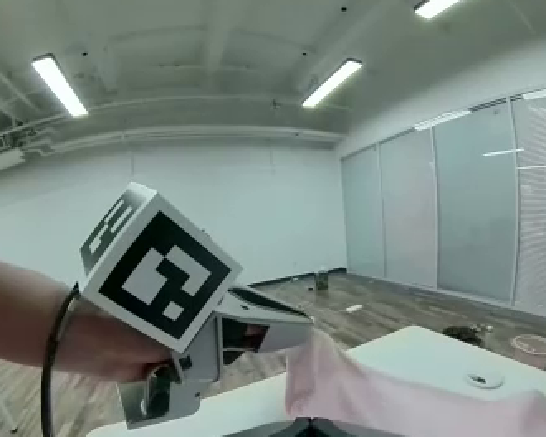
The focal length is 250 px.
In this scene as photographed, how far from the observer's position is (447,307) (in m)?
2.390

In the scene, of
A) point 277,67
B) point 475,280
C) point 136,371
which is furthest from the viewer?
point 277,67

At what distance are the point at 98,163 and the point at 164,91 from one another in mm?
1582

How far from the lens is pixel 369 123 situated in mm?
4404

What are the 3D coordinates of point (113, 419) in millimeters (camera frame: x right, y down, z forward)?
(-1185, 1273, 1242)

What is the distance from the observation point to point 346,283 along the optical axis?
4073 millimetres

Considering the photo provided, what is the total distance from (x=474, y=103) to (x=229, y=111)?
369.4cm

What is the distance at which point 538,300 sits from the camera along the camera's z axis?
171.5cm

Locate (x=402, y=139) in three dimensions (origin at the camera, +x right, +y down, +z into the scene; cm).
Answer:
(195.5, -132.1, 371.5)

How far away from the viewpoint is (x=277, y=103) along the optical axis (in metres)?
4.471

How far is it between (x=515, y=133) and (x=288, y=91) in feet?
11.695

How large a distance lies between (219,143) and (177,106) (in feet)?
3.070

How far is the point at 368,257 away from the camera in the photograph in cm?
448.2

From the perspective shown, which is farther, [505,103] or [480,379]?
[505,103]

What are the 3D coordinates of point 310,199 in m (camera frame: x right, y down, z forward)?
(0.725, -0.389, 5.047)

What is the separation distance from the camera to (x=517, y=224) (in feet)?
6.823

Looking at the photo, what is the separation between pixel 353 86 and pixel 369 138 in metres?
1.038

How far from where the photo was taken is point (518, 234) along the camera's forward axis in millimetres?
2052

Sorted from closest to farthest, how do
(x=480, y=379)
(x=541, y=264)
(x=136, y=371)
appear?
(x=136, y=371) < (x=480, y=379) < (x=541, y=264)

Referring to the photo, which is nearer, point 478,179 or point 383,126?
point 478,179

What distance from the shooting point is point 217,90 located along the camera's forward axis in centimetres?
429.7

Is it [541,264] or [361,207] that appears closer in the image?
[541,264]

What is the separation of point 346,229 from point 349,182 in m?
0.939
